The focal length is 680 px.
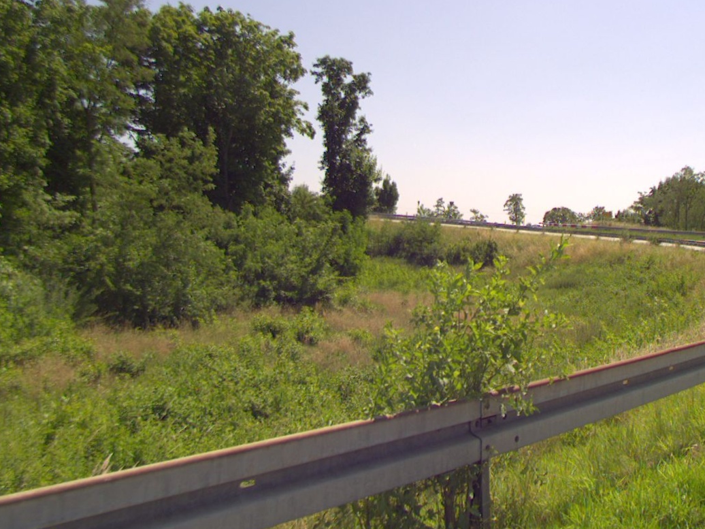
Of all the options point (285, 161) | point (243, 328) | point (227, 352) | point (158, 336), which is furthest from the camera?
point (285, 161)

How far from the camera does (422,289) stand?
46.0 m

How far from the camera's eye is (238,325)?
25017mm

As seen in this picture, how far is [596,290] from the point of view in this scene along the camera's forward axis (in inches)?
1434

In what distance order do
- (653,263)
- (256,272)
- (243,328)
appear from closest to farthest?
(243,328) → (256,272) → (653,263)

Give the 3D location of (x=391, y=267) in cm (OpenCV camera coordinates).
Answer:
(345, 23, 5747)

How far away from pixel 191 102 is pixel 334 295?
50.6 ft

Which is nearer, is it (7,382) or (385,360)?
(7,382)

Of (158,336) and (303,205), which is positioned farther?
(303,205)

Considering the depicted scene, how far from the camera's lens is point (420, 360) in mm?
19368

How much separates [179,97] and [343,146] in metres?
13.9

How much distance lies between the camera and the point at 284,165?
50727 millimetres

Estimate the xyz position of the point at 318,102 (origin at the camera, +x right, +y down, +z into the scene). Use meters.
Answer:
(-2.63, -12.73, 55.35)

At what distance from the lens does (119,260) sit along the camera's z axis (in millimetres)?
25797

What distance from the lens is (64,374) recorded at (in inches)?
662

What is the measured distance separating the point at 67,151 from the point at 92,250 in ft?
47.1

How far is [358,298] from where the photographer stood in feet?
113

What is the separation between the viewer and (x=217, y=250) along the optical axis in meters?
33.1

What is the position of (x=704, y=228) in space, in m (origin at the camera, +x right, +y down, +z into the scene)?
(35.33, -3.40, 64.25)

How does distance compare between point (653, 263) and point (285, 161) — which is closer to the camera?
point (653, 263)

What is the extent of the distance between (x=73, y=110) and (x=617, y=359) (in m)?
34.9

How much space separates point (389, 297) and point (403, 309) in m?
3.36

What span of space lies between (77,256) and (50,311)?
13.8ft
